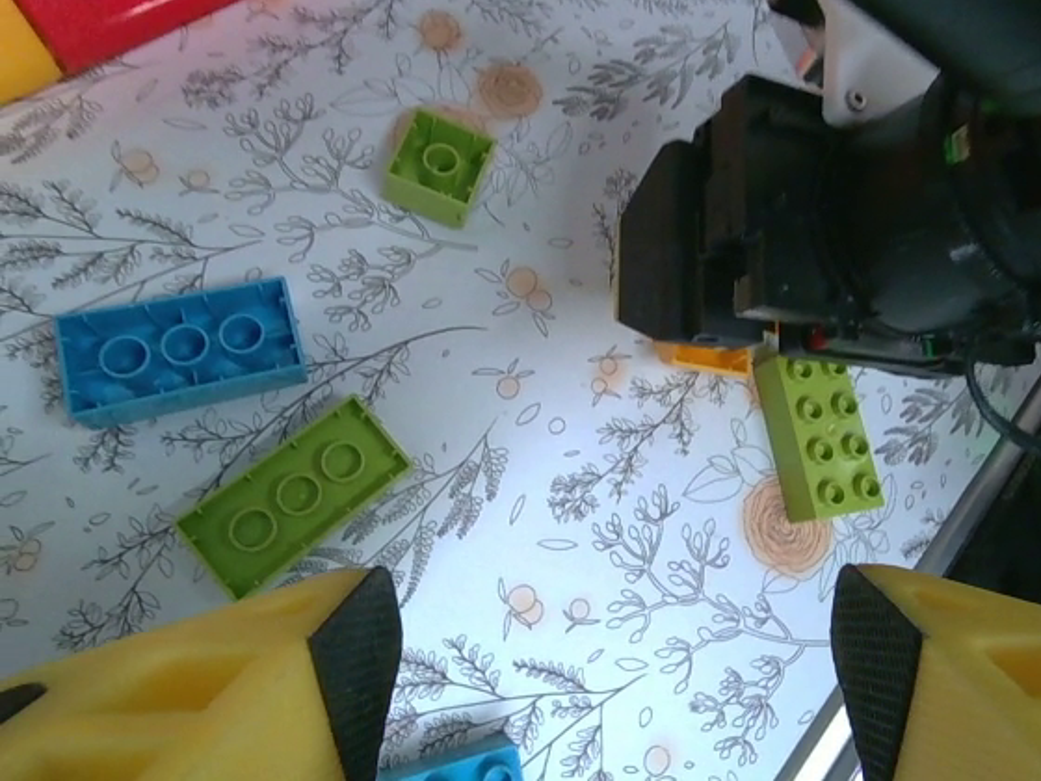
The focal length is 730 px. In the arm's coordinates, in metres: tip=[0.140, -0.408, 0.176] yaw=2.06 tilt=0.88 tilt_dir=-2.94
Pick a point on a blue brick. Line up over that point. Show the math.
Blue brick: pixel (142, 361)
Spot straight below the gripper: (455, 615)
Gap right in the image ≈ -0.101 m
Gap up in the image ≈ 0.071 m
Image right, in the arm's axes = (cos(yaw), sin(yaw)) = (cos(2.06), sin(2.06)) = (-0.470, 0.883)
Image up, in the arm's axes = (-sin(yaw), cos(yaw)) = (-0.883, -0.470)
Move = gap right × image right + gap up × image up = -0.101 × (-0.470, 0.883) + 0.071 × (-0.883, -0.470) = (-0.015, -0.123) m
Goal = tip + move = (0.140, -0.408) + (-0.015, -0.123) = (0.125, -0.531) m
Distance to move = √((-0.015)² + (-0.123)²) = 0.124 m
Lined up before moving (within 0.02 m)? 0.124 ≥ 0.02, so no
